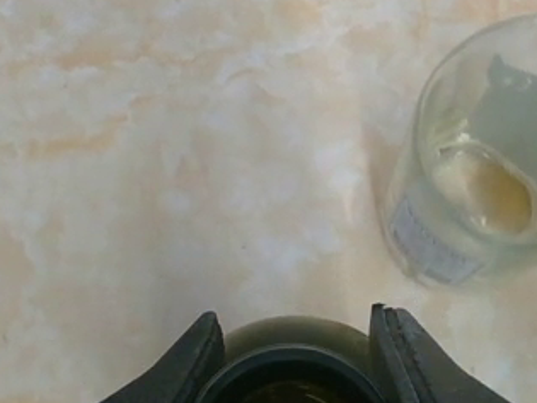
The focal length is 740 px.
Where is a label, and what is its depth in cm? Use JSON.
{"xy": [442, 263], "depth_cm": 33.3}
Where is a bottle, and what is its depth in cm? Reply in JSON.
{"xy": [527, 149], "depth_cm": 24.5}
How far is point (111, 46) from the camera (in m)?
0.425
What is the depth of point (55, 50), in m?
0.424
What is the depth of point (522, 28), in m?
0.245
